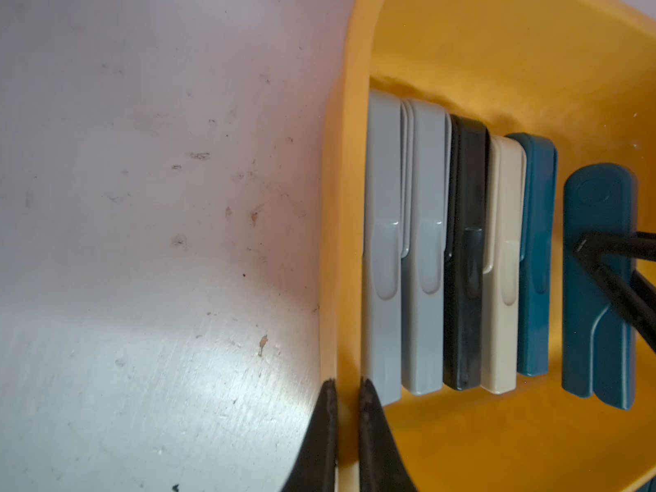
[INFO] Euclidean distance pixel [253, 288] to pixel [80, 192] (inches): 3.1
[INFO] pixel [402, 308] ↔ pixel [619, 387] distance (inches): 5.9
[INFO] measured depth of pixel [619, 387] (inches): 6.2
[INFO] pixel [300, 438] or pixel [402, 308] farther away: pixel [300, 438]
